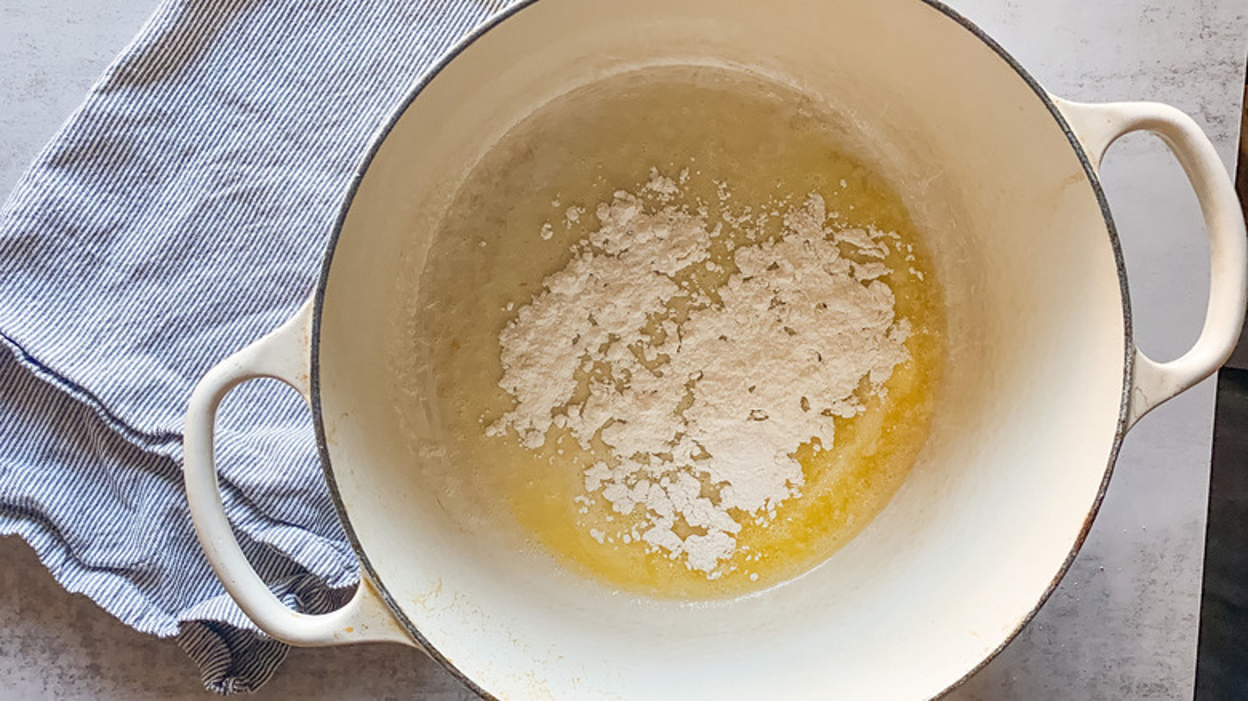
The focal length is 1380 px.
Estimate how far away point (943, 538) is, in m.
0.528
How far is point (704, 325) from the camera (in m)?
0.550
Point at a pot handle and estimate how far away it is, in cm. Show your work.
Position in the image: (213, 512)
Endpoints: (226, 359), (309, 644)
Apparent span = √((309 − 226)² + (644 − 359)²) = 297 px
Physical span ≈ 9.7 cm
Distance from the camera = focal length × physical span / apparent span = 1380 × 9.7 / 297 = 45.1 cm
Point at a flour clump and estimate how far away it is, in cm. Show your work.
Position in the image: (701, 360)
Endpoints: (490, 434), (887, 271)
Apparent span = √((887 − 490)² + (434 − 271)²) = 429 px
Physical span ≈ 17.1 cm
Distance from the camera = focal length × physical span / apparent span = 1380 × 17.1 / 429 = 55.0 cm
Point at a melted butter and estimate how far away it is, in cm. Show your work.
Position in the image: (517, 264)
Endpoints: (618, 586), (690, 68)
Apparent span = √((690 − 618)² + (586 − 68)²) = 523 px
Physical span ≈ 21.2 cm
Distance from the camera = focal length × physical span / apparent span = 1380 × 21.2 / 523 = 55.9 cm
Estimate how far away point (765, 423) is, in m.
0.550
